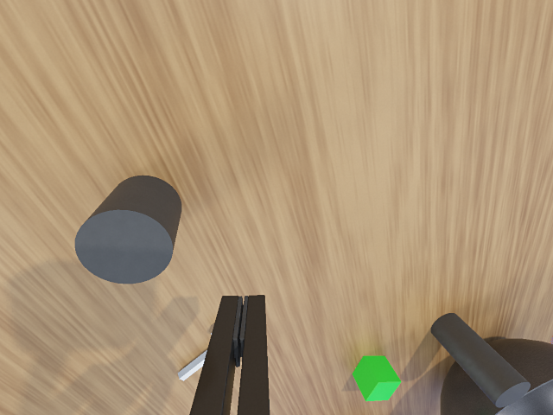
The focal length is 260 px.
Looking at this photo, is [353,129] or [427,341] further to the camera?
[427,341]

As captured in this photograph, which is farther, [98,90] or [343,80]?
[343,80]

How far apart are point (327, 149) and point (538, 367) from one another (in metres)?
0.269

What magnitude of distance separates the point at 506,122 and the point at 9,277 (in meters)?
0.311

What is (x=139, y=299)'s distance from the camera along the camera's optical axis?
165mm

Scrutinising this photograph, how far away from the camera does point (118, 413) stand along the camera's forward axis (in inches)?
8.08

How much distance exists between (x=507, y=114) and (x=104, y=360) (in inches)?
12.40

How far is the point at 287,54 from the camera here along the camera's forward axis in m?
0.126

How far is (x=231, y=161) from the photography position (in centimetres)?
14.1

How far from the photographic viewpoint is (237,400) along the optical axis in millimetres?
233

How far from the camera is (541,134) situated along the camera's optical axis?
18.3 centimetres

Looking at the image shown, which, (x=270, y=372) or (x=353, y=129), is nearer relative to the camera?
(x=353, y=129)

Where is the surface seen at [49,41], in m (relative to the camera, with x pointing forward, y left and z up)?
(0.104, 0.091, 0.067)

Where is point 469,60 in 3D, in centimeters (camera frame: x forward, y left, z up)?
(14.8, -10.9, 8.3)

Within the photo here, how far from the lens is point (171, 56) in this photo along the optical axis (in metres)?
0.116

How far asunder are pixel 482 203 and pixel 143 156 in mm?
234

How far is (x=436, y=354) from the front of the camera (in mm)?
279

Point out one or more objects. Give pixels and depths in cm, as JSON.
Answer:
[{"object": "bowl", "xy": [523, 360], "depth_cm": 23.4}, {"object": "cube", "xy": [376, 378], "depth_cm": 22.8}, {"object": "cylinder", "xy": [131, 232], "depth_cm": 10.2}]
